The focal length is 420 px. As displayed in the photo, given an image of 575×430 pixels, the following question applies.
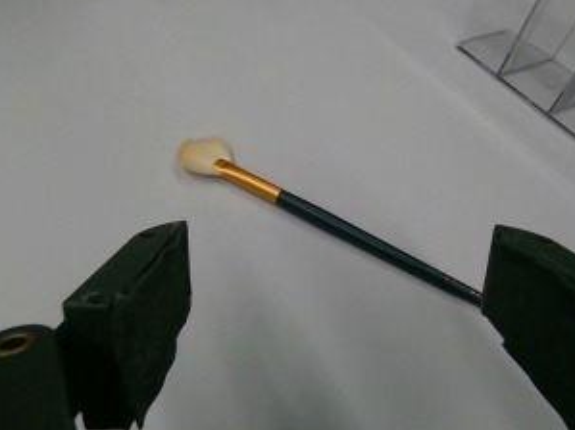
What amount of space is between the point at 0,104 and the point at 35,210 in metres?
0.083

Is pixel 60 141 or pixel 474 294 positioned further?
pixel 60 141

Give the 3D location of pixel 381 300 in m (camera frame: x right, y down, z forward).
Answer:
(0.038, 0.034, 0.166)

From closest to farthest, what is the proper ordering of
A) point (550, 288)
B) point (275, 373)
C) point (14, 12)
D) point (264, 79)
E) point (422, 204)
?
point (550, 288) < point (275, 373) < point (422, 204) < point (264, 79) < point (14, 12)

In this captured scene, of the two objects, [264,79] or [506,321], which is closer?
[506,321]

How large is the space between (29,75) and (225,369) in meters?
0.208

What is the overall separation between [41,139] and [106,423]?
186 mm

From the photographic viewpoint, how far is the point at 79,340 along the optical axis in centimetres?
6.5

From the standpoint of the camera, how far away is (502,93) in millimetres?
258

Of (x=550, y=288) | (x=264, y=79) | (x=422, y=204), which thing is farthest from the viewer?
(x=264, y=79)

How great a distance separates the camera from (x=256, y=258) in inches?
6.92

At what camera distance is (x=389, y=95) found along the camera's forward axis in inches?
9.84

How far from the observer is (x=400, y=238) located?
18.5 centimetres

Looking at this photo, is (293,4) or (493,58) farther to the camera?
(293,4)

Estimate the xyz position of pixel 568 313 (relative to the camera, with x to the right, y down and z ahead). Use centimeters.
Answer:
(5.0, 1.7, 7.2)

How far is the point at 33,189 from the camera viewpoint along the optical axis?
19.3cm

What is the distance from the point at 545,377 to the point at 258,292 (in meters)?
0.106

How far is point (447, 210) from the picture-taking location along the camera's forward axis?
0.197 m

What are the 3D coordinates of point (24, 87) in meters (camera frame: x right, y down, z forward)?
(-0.148, -0.072, 0.237)

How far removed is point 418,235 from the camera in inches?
7.37

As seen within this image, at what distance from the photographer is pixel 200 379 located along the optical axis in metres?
0.145

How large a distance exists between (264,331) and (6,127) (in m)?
0.173

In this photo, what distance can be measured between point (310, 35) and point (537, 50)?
5.55 inches
